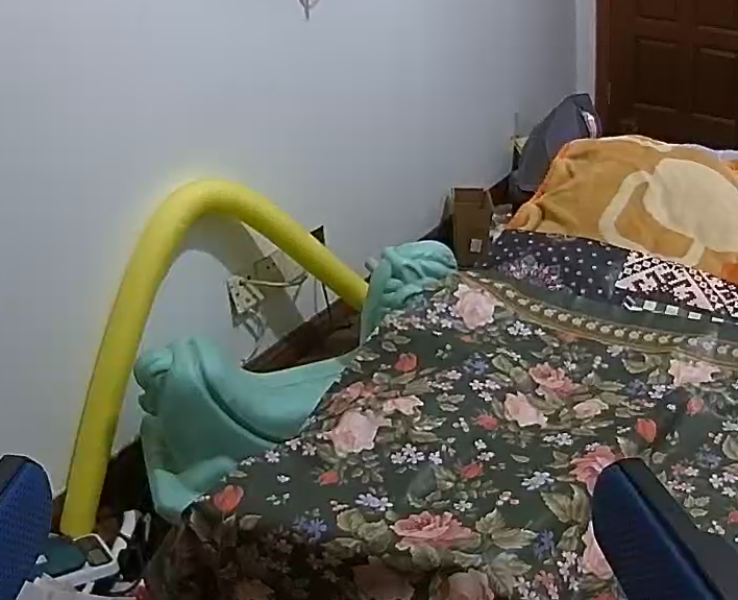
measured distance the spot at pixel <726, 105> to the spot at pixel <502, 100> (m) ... 1.21
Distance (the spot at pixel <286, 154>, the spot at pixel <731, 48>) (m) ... 2.26
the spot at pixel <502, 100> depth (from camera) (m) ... 2.23
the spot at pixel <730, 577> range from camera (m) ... 0.08
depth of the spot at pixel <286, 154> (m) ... 1.35
